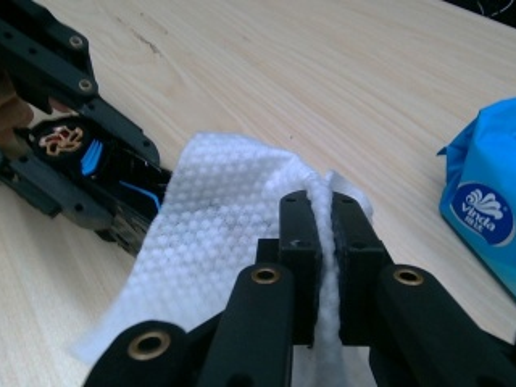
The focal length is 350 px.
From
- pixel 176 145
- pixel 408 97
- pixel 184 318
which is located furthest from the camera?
pixel 408 97

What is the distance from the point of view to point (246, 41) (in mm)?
342

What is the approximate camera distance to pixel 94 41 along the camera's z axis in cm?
34.2

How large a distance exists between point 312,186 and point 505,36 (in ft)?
1.281

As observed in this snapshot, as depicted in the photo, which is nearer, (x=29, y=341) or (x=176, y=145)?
(x=29, y=341)

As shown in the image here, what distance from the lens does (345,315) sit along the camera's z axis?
0.076 metres

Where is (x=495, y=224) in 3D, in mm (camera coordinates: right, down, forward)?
(112, 15, 157)

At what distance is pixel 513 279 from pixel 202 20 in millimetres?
358

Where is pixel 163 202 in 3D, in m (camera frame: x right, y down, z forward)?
(-0.037, 0.004, 0.143)

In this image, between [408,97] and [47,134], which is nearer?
[47,134]

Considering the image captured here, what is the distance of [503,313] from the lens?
0.526 feet

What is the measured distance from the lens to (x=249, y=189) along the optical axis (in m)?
0.123

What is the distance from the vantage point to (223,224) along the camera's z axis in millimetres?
130

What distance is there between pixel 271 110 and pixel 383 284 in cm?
21.8

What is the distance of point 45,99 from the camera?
0.183 meters

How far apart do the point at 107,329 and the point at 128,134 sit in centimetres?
8.4

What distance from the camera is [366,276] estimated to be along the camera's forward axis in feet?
0.241
